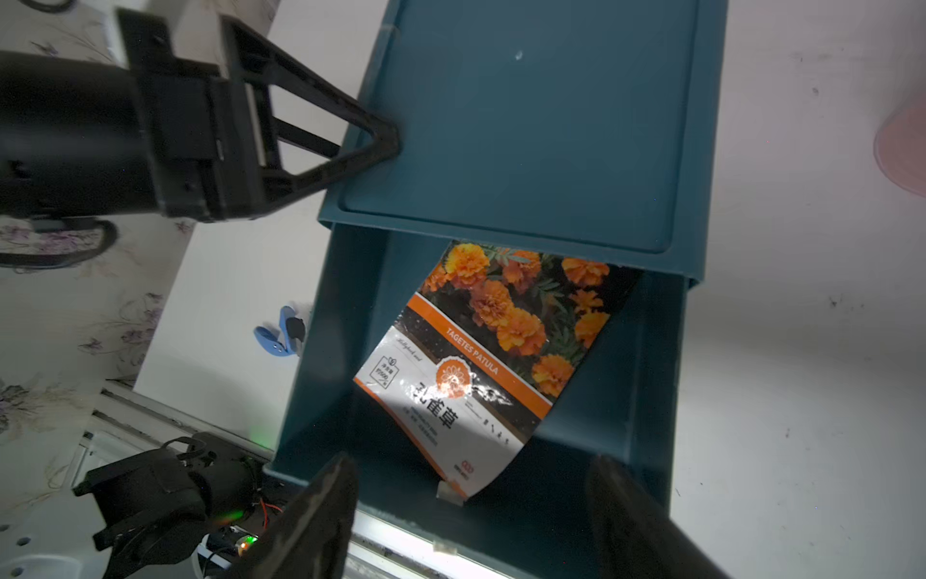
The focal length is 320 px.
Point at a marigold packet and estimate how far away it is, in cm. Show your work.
Location: (468, 370)
Endpoints: (420, 288), (561, 391)
Span in the image = sqrt((561 - 420)^2 + (391 - 288)^2) = 175 px
True span: about 10.9 cm
Depth = focal length * true span / span in the image = 320 * 10.9 / 175 = 19.9 cm
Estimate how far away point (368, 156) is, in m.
0.175
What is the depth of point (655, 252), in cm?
13.3
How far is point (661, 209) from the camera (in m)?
0.137
